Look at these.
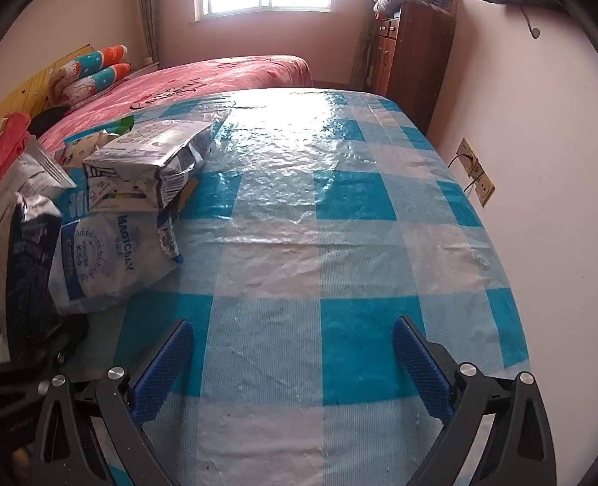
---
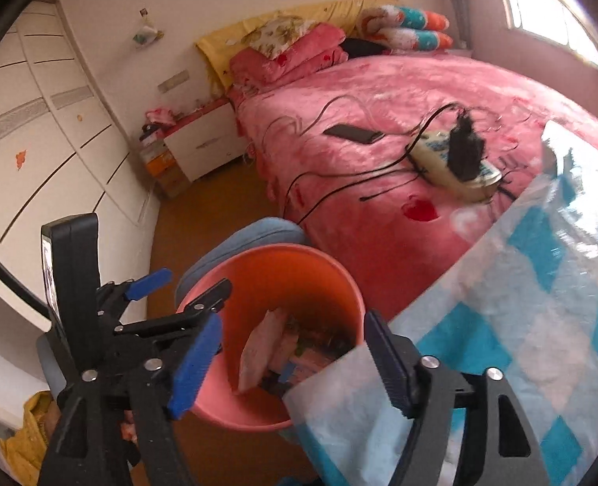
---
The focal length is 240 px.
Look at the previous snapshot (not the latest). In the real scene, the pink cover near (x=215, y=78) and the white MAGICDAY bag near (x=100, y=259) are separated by 97 cm, point to point.
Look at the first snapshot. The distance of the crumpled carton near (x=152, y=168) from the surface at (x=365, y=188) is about 15 cm.
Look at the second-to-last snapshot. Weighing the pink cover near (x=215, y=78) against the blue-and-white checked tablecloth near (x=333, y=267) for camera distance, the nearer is the blue-and-white checked tablecloth.
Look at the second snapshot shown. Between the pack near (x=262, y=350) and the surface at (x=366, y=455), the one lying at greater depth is the pack near (x=262, y=350).
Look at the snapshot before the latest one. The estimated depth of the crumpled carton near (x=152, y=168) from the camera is 11 cm.
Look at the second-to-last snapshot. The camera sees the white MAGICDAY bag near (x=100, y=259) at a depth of 10 cm.
